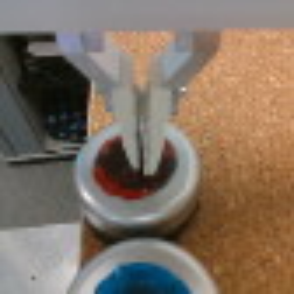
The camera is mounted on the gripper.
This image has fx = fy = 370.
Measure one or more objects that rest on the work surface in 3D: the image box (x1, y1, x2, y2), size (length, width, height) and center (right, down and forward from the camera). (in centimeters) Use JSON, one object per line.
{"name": "round silver metal container", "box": [74, 122, 200, 238], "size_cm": [6.5, 5.9, 4.0], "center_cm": [-0.4, 2.4, 20.4]}

